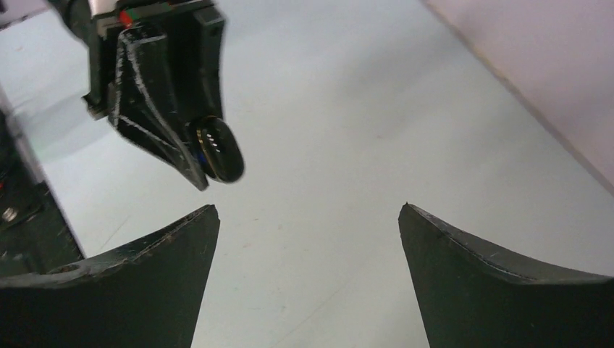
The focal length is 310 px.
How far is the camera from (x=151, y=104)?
196mm

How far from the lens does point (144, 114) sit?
224mm

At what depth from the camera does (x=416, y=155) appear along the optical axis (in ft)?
1.631

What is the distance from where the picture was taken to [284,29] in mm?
558

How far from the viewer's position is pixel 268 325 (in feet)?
1.350

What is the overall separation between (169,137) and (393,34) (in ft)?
1.601

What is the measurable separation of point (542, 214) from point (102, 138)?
692 mm

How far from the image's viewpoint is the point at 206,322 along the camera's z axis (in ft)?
1.339

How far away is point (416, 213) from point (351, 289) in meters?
0.335

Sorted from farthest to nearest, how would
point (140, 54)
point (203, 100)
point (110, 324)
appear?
point (203, 100) > point (140, 54) > point (110, 324)

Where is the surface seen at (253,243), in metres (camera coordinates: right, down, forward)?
(-0.080, 0.097, 0.442)

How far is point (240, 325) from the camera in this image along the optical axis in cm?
41.0

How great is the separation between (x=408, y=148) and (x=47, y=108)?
576 millimetres

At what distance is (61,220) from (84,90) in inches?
8.27

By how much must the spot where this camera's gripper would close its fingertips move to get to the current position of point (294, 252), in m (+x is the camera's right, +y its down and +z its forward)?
(-0.021, 0.092, 0.292)

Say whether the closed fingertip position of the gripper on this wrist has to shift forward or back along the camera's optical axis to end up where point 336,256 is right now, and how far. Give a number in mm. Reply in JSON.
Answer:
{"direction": "forward", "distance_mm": 294}

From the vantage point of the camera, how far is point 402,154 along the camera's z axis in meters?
0.496

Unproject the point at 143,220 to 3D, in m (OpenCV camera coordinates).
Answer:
(-0.239, 0.064, 0.443)

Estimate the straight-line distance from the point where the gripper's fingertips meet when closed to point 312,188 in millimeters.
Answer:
322

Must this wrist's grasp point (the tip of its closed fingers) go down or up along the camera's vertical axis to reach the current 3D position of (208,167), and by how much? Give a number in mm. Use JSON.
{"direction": "up", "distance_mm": 23}

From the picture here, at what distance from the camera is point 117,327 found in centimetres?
7.2

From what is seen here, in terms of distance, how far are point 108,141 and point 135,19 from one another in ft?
1.231

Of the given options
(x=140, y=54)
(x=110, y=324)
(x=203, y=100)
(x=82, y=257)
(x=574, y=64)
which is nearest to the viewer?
(x=110, y=324)

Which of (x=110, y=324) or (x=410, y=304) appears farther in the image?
(x=410, y=304)

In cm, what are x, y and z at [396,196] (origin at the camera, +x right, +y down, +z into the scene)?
(13.2, 3.3, 47.4)

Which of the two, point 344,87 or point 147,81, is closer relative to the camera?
point 147,81
